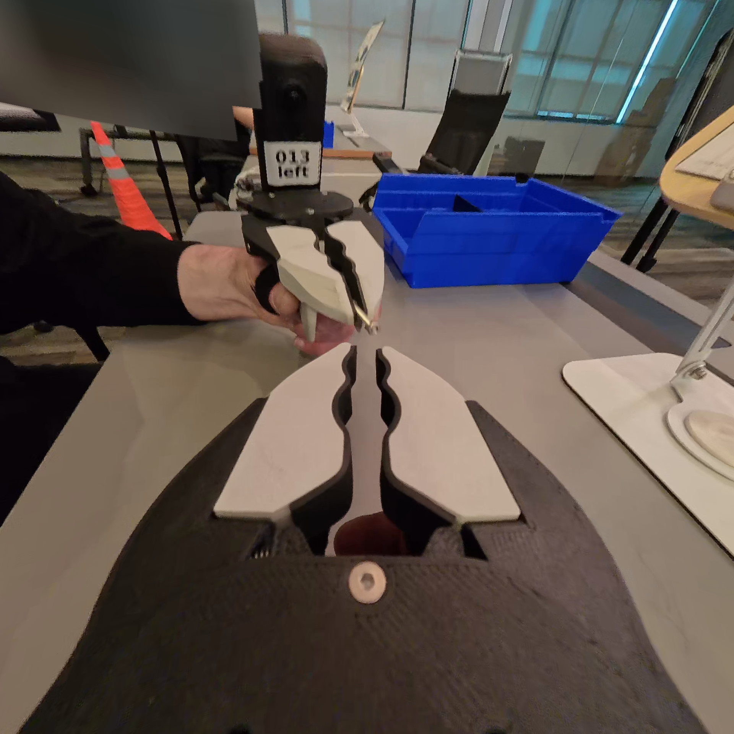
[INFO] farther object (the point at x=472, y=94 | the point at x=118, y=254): The point at x=472, y=94.
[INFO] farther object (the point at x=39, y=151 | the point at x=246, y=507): The point at x=39, y=151.
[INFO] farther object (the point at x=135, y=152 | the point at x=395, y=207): The point at x=135, y=152.
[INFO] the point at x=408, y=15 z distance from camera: 365.2 cm.
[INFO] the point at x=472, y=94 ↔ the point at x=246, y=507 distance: 153.3 cm.
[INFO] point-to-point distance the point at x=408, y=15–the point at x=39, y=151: 458.9 cm.
